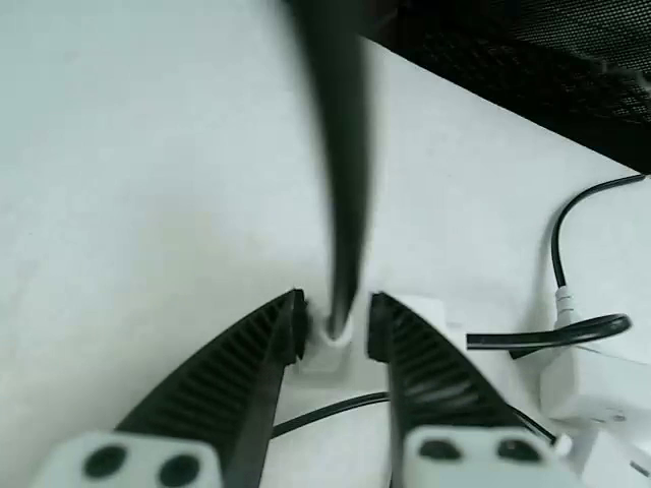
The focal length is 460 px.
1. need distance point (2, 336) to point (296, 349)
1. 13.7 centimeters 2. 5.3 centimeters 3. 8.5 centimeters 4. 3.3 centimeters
1. 13.7 centimeters
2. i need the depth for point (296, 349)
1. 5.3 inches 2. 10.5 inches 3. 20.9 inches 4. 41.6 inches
1. 5.3 inches
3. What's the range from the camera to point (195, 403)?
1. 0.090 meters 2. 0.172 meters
1. 0.090 meters
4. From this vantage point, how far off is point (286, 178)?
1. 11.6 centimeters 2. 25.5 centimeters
2. 25.5 centimeters
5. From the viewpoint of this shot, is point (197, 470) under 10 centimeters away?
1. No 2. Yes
2. Yes
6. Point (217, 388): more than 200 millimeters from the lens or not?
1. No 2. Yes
1. No
